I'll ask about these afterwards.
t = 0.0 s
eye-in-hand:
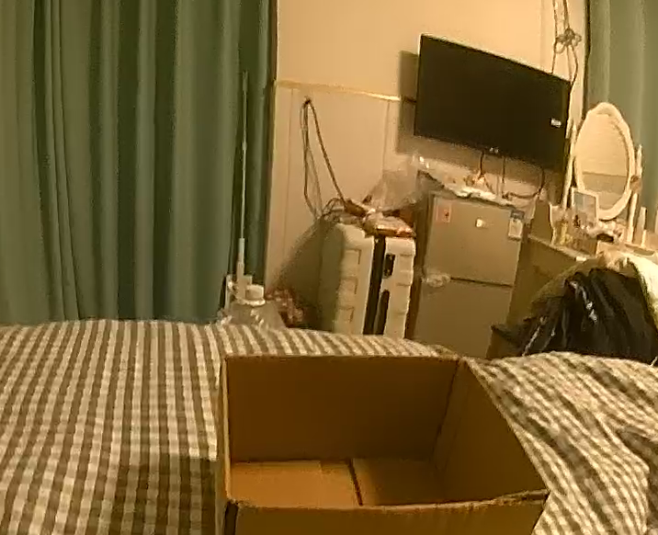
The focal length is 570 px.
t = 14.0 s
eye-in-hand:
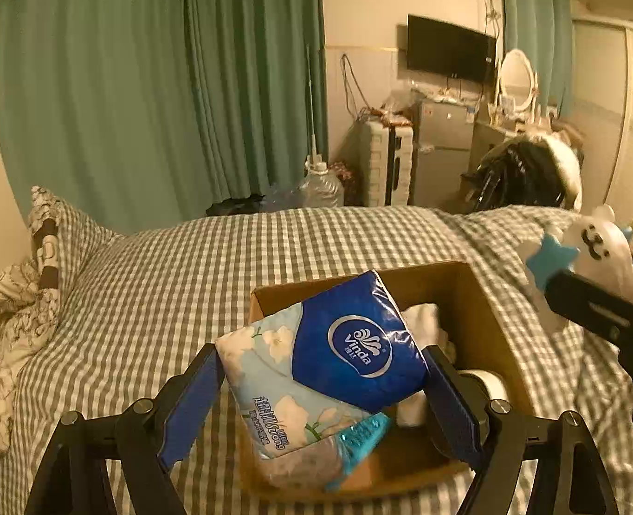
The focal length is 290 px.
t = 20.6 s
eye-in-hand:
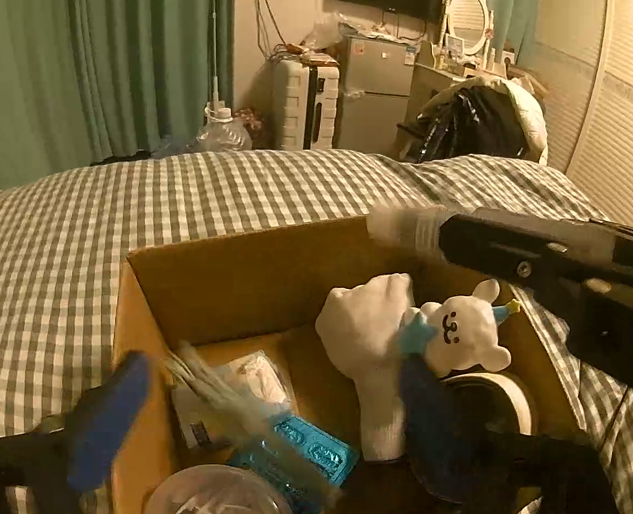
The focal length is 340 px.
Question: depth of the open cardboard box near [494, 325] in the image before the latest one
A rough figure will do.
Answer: About 214 mm from the camera.

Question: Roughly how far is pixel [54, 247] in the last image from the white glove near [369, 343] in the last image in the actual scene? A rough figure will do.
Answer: ~341 mm

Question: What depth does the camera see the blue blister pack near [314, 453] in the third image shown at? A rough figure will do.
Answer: Approximately 178 mm.

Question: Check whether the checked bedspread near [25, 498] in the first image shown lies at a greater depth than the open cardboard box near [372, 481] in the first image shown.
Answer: no

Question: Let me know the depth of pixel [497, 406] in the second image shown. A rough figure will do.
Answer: 65 mm, roughly.

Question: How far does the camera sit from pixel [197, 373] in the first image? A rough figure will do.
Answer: Looks like 627 mm.

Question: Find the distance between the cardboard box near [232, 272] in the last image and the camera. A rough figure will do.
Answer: Estimated at 204 mm.

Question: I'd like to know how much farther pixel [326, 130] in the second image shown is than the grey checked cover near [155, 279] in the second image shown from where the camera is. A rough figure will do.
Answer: 1504 mm, approximately.

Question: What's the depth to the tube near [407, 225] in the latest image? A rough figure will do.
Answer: Close to 141 mm.

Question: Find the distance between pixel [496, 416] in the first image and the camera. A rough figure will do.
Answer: 428 mm from the camera.

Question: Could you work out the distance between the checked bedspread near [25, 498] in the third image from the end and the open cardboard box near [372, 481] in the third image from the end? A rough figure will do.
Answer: About 305 mm apart.

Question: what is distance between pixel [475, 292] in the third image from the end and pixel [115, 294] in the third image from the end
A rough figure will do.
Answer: Just about 1489 mm.

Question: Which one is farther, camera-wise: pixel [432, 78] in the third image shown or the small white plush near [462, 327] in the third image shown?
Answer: Pixel [432, 78] in the third image shown sits farther back.

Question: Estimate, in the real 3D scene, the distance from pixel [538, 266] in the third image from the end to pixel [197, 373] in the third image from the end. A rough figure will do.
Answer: My estimate is 1994 mm.

